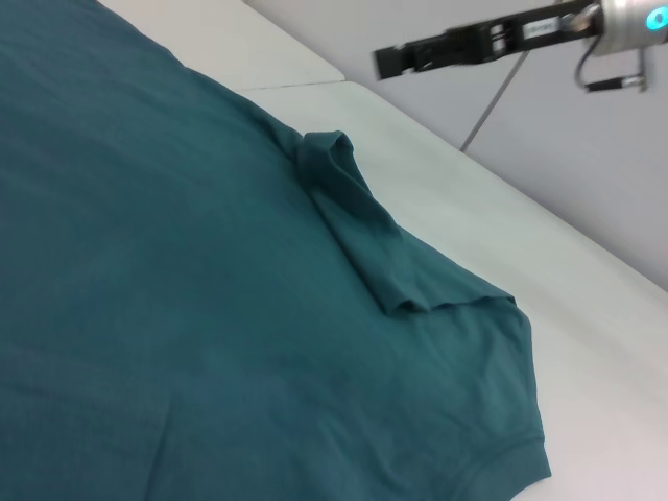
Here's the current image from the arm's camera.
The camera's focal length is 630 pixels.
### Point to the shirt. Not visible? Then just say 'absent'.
(360, 214)

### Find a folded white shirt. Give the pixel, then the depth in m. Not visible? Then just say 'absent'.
absent

